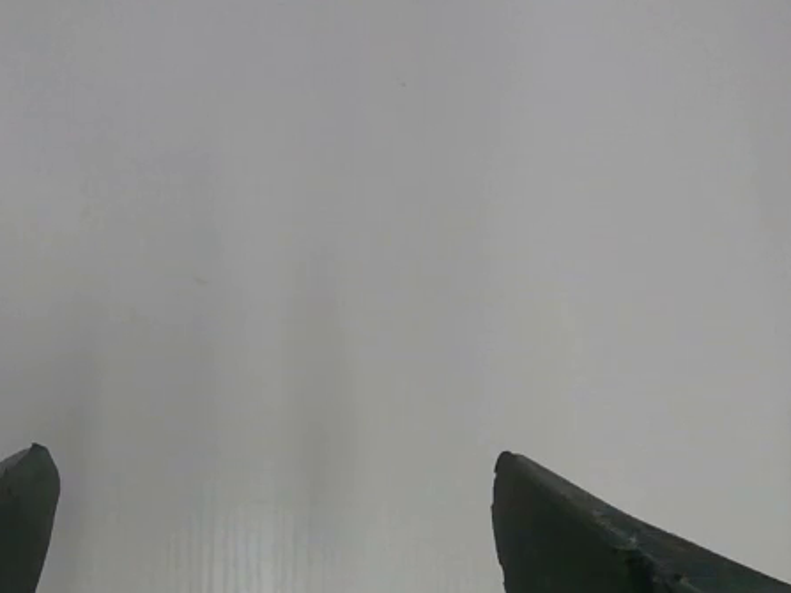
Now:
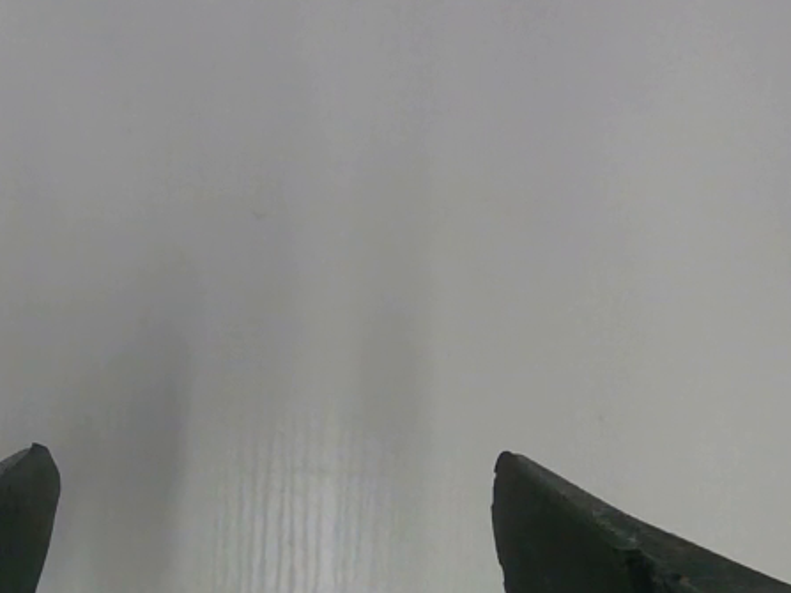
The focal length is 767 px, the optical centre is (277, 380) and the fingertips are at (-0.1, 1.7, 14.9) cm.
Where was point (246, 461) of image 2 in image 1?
[193, 493]
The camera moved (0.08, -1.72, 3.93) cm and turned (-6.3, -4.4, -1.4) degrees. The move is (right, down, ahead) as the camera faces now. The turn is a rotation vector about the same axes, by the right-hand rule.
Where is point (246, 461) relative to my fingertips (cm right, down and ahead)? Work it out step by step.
In image 1: (193, 493)
Lens distortion: small
Without the rotation = (193, 493) rotated by (6.3, 4.4, 1.4) degrees = (251, 406)
Disparity in y = 406 − 461 = -55 px
Pixels from centre = 406 − 380 = 26 px
Depth = (focal length × move down − pixels from centre × move ahead) / disparity = (767 × (-1.72) − 26 × 3.93) / (-55) = (-1319.24 − 102.18) / (-55) = -1421.42 / (-55) = 25.8 cm
Right of the camera = (x − centre x) × depth / focal length = (246 − 277) × 25.8 / 767 = -1.0 cm
Down from the camera = (y − centre y) × depth / focal length = (461 − 380) × 25.8 / 767 = 2.7 cm
Offset = (right, down, depth) − fingertips = (-1.0, 2.7, 25.8) − (-0.1, 1.7, 14.9) = (-0.9, 1.0, 10.9) cm
Is that point where the fingertips would close? no
